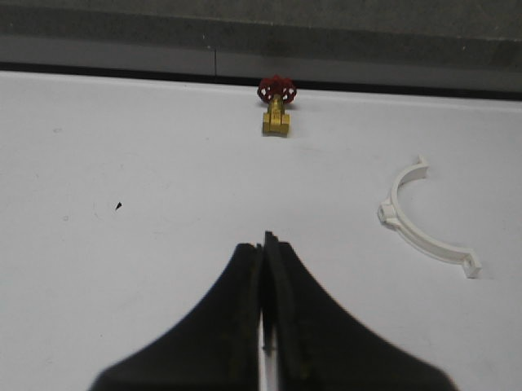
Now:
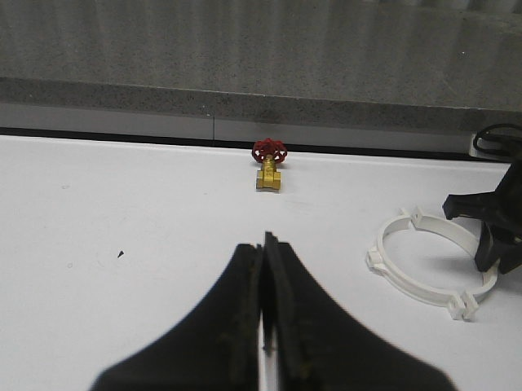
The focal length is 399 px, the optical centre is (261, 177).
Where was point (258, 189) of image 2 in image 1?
[264, 133]
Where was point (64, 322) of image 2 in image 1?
[62, 280]
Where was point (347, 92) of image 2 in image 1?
[367, 20]
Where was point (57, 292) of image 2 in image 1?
[54, 247]
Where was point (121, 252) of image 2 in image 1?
[119, 204]
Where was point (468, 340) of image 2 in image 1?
[482, 300]
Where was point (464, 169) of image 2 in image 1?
[490, 109]
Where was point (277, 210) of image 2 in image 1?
[285, 157]
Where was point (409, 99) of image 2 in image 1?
[438, 29]
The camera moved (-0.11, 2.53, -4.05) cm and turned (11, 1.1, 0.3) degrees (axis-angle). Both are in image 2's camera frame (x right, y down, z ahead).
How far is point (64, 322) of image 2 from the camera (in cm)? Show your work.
In image 1: (62, 280)
Lens distortion: small
Without the rotation = (62, 280) rotated by (-11, -1.1, -0.3) degrees = (38, 370)
Shift in y = 370 - 322 = 48 px
Pixels from centre = 370 - 177 = 193 px
Depth = (focal length * move down - pixels from centre * move ahead) / shift = (399 * 2.53 - 193 * (-4.05)) / 48 = (1009.47 - (-781.65)) / 48 = 1791.12 / 48 = 37.3 cm
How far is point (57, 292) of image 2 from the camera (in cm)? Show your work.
In image 1: (54, 247)
Lens distortion: small
Without the rotation = (54, 247) rotated by (-11, -1.1, -0.3) degrees = (33, 332)
Shift in y = 332 - 292 = 40 px
Pixels from centre = 332 - 177 = 155 px
Depth = (focal length * move down - pixels from centre * move ahead) / shift = (399 * 2.53 - 155 * (-4.05)) / 40 = (1009.47 - (-627.75)) / 40 = 1637.22 / 40 = 40.9 cm
